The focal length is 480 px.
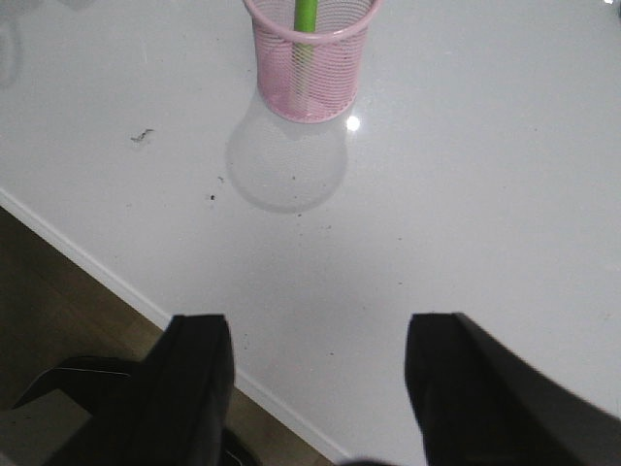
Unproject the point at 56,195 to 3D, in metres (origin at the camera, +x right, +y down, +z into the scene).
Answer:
(-0.181, -0.019, 0.348)

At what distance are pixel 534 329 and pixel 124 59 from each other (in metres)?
0.372

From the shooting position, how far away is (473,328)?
10.2 cm

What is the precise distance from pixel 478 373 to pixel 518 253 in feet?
0.930

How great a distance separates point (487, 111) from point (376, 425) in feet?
0.840

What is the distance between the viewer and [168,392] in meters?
0.084

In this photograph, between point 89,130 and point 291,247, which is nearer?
point 291,247

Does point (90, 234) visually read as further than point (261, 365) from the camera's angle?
Yes

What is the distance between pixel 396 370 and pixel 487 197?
0.147 metres

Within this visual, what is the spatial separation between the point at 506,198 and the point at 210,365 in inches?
12.69

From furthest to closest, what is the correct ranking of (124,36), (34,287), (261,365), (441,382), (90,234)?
1. (34,287)
2. (124,36)
3. (90,234)
4. (261,365)
5. (441,382)

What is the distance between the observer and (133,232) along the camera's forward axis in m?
0.341

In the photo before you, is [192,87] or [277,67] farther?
[192,87]

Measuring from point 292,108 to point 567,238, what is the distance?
224mm

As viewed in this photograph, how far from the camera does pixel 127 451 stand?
7.1cm

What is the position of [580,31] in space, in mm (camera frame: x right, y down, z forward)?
(240, -167, 423)

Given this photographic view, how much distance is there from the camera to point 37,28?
401mm

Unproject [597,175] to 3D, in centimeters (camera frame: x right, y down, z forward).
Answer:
(22.4, -3.6, 37.2)

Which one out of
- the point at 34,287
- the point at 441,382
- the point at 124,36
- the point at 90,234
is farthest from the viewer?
the point at 34,287

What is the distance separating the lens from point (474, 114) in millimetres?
388

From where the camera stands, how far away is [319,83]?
0.334 metres

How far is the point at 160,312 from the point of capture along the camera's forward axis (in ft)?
1.055

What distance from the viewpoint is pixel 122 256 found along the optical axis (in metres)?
0.334
